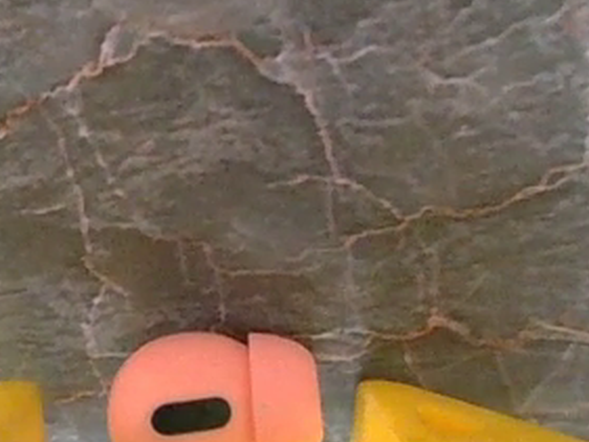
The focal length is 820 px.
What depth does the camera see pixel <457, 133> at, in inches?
3.0 inches
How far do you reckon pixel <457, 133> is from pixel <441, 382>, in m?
0.031 metres
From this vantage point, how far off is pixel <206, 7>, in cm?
7.0 centimetres
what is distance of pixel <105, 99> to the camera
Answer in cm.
7.5 centimetres
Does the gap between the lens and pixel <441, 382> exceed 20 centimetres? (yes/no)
no
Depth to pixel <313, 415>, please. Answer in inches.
3.4 inches
